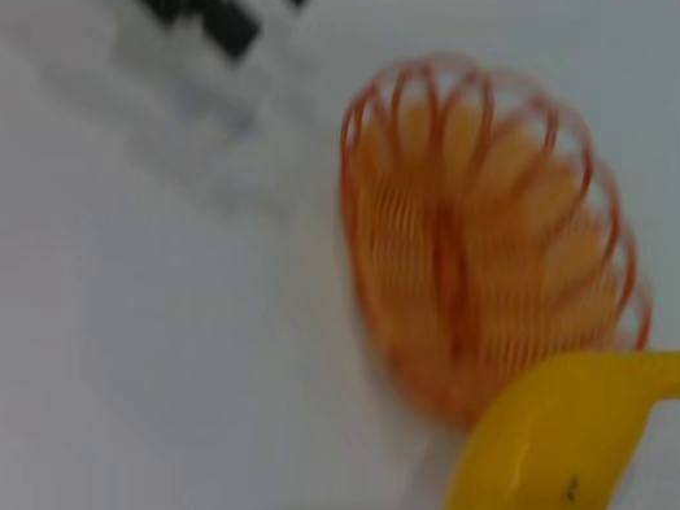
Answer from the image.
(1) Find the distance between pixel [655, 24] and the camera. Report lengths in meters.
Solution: Approx. 0.500 m
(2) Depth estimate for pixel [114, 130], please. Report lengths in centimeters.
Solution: Approx. 34.4 cm
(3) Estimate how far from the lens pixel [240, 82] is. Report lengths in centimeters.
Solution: Approx. 37.9 cm
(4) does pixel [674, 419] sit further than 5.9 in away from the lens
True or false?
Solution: True
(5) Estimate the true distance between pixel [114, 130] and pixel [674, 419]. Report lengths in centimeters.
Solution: Approx. 26.9 cm
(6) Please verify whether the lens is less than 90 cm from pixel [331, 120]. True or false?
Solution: True
